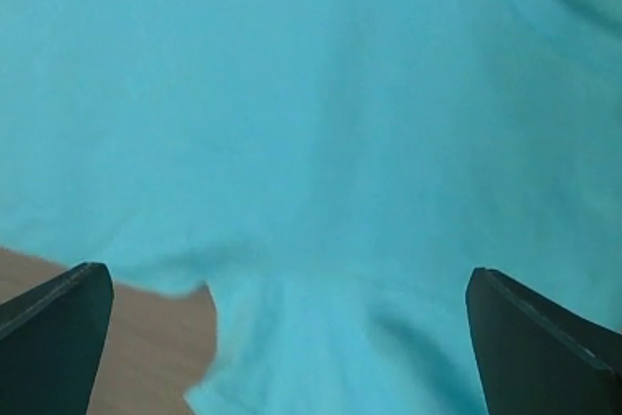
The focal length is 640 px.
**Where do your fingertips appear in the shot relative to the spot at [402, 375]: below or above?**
above

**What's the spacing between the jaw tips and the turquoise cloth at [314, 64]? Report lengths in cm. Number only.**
20.6

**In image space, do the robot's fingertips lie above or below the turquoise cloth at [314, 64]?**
below

